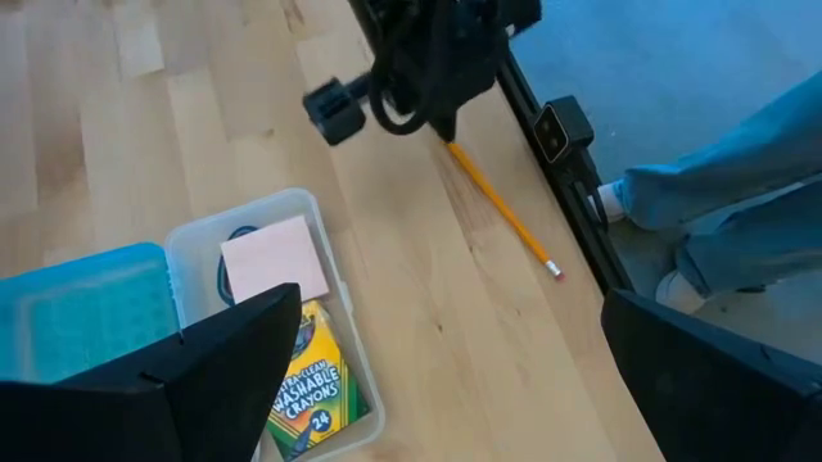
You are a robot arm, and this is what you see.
In the tool frame, the green-yellow crayon box @ column 308, row 381 is offset from the fingertips by 0.090m left, 0.155m down and 0.159m forward.
